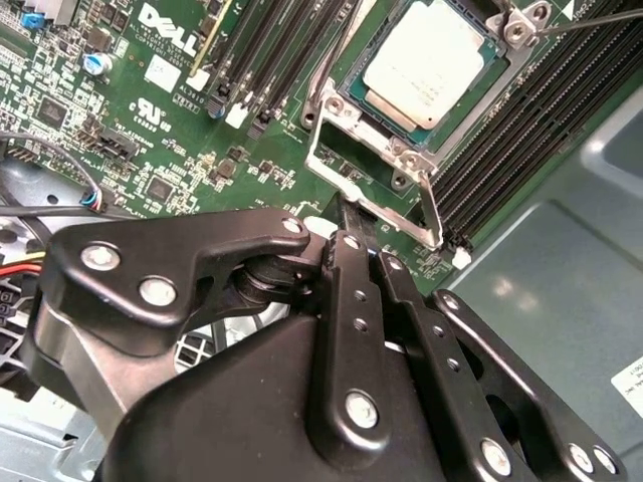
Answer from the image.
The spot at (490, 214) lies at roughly 0.212 meters from the camera.
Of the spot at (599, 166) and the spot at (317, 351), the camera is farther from the spot at (599, 166).
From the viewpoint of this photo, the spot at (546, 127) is 0.190 meters away.
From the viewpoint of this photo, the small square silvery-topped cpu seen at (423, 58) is 0.171 meters away.
